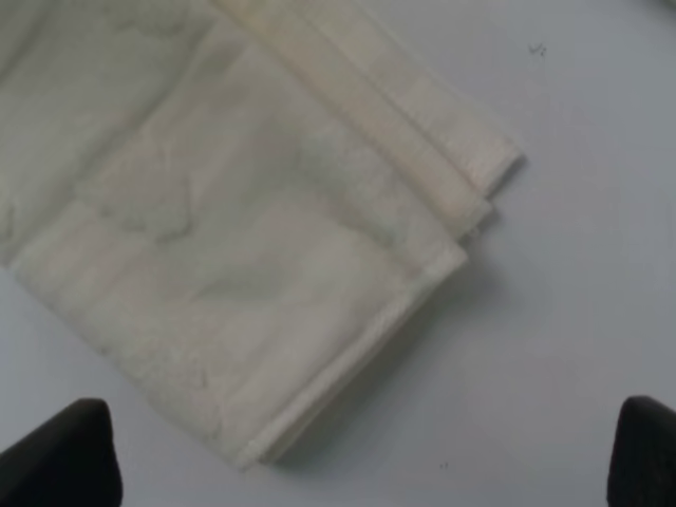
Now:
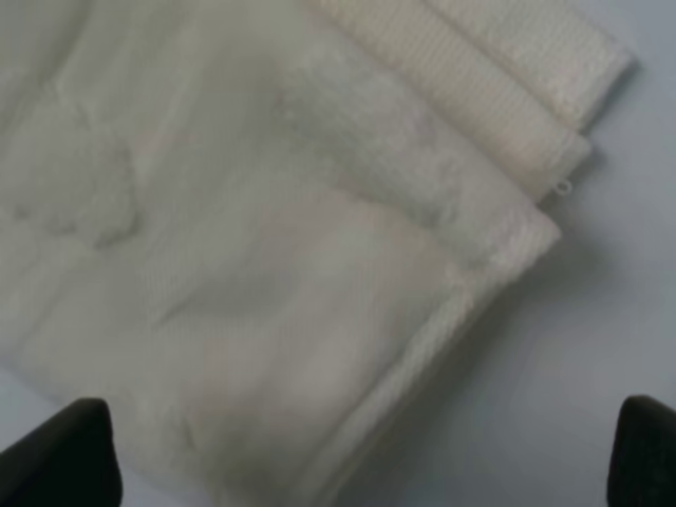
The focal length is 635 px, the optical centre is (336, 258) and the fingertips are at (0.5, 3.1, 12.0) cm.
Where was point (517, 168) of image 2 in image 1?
[444, 215]
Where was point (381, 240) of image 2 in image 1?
[354, 253]
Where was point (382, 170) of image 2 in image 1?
[360, 207]
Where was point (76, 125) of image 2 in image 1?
[154, 159]
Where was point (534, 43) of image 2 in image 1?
[461, 138]
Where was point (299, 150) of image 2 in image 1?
[306, 190]
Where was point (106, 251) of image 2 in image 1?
[163, 245]
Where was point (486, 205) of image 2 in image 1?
[424, 235]
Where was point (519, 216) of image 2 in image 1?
[443, 244]
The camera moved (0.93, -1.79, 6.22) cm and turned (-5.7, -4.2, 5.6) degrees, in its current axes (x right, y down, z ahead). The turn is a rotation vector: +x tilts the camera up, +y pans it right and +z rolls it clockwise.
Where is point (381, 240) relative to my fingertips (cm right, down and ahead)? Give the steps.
Match in image 1: (354, 253)
Lens distortion: small
With the camera's turn undone = (354, 253) rotated by (5.7, 4.2, -5.6) degrees = (397, 185)
Disparity in y = 185 - 240 = -55 px
Pixels from centre = 185 - 258 = -73 px
Depth = (focal length × move down - pixels from centre × move ahead) / disparity = (635 × (-1.79) - (-73) × 6.22) / (-55) = (-1136.65 - (-454.06)) / (-55) = -682.59 / (-55) = 12.4 cm
Right of the camera = (x - centre x) × depth / focal length = (381 - 336) × 12.4 / 635 = 0.9 cm
Down from the camera = (y - centre y) × depth / focal length = (240 - 258) × 12.4 / 635 = -0.4 cm
From the fingertips = (right, down, depth) - fingertips = (0.9, -0.4, 12.4) - (0.5, 3.1, 12.0) = (0.4, -3.5, 0.4) cm
Would closing now pinch that exact spot? no
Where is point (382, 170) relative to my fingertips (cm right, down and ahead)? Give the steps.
Match in image 1: (360, 207)
Lens distortion: small
With the camera's turn undone = (360, 207) rotated by (5.7, 4.2, -5.6) degrees = (399, 138)
Disparity in y = 138 - 170 = -32 px
Pixels from centre = 138 - 258 = -120 px
Depth = (focal length × move down - pixels from centre × move ahead) / disparity = (635 × (-1.79) - (-120) × 6.22) / (-32) = (-1136.65 - (-746.4)) / (-32) = -390.25 / (-32) = 12.2 cm
Right of the camera = (x - centre x) × depth / focal length = (382 - 336) × 12.2 / 635 = 0.9 cm
Down from the camera = (y - centre y) × depth / focal length = (170 - 258) × 12.2 / 635 = -1.7 cm
From the fingertips = (right, down, depth) - fingertips = (0.9, -1.7, 12.2) - (0.5, 3.1, 12.0) = (0.4, -4.8, 0.2) cm
Would closing now pinch that exact spot? no
